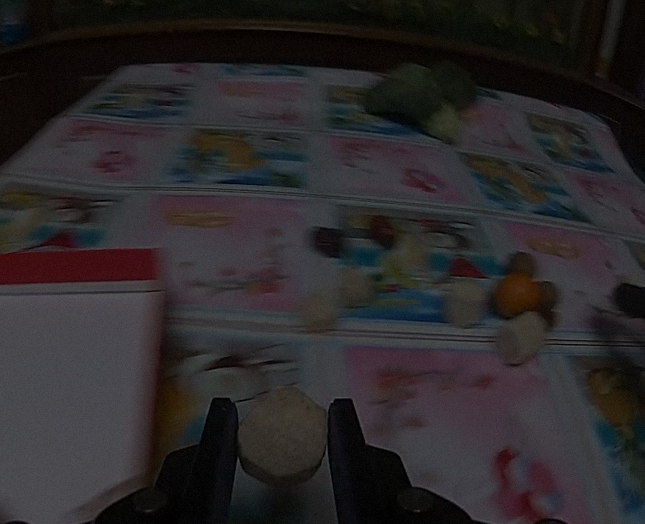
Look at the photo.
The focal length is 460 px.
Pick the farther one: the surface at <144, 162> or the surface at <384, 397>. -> The surface at <144, 162>.
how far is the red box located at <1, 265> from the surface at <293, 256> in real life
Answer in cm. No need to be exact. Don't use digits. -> Nineteen centimetres.
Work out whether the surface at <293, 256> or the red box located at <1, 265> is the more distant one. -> The surface at <293, 256>.
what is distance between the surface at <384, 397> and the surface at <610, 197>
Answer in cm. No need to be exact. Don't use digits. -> Forty-three centimetres.
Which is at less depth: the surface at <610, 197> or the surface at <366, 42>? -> The surface at <610, 197>.
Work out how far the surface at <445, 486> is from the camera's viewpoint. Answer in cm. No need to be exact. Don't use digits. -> Nineteen centimetres.
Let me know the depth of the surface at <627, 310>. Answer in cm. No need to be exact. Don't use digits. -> Twenty-four centimetres.
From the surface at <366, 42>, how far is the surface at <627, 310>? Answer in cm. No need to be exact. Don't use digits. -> One hundred nineteen centimetres.
